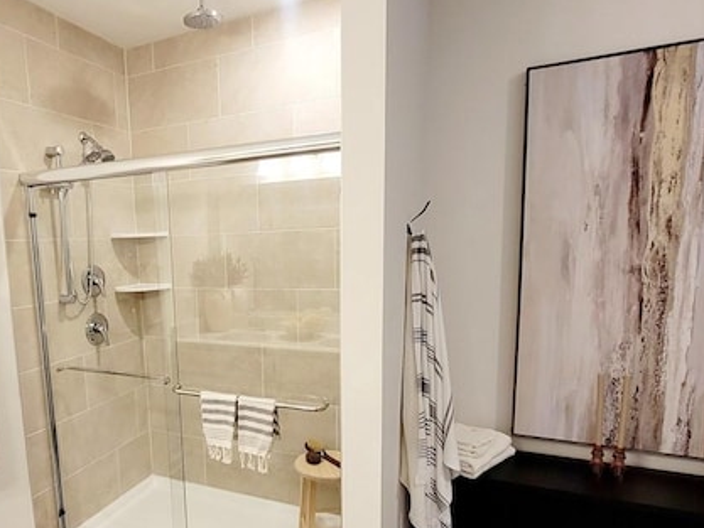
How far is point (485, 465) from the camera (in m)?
1.734
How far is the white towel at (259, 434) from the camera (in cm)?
182.2
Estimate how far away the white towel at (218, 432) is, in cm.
186.2
